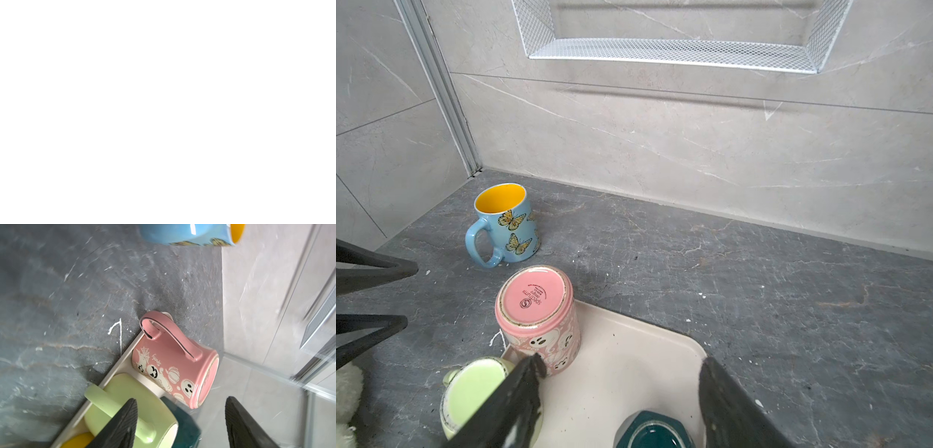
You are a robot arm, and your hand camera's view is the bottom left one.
Check whether the pink mug @ column 172, row 363 measures more than 0.13 meters from side to side.

No.

From the image, estimate how long the pink mug @ column 172, row 363 really is. [metres]

0.134

Is it the blue mug @ column 188, row 224 or the pink mug @ column 172, row 363 that's closer to the camera?

blue mug

